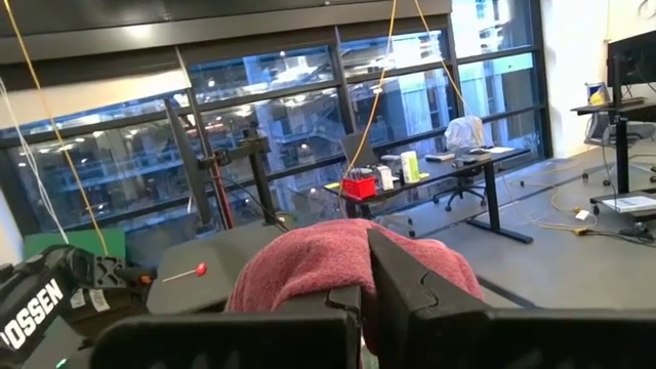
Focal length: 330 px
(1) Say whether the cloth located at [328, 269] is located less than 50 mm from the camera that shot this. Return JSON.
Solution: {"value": false}
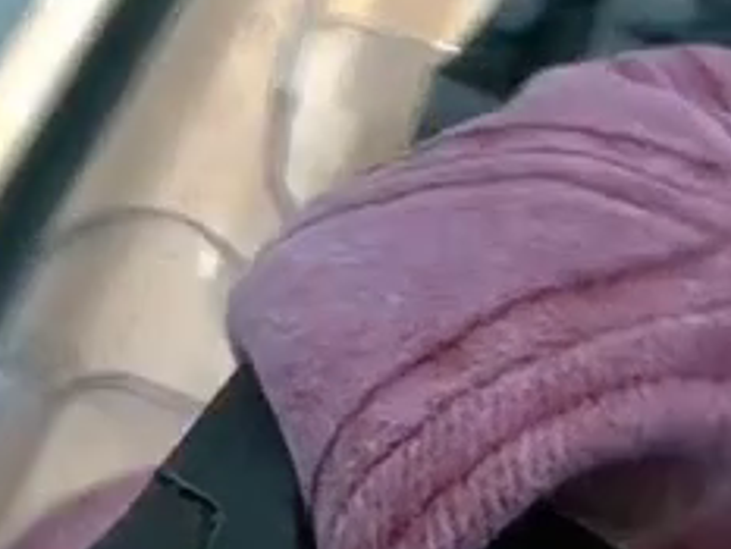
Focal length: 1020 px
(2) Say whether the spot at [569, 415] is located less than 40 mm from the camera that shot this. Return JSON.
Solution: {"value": false}
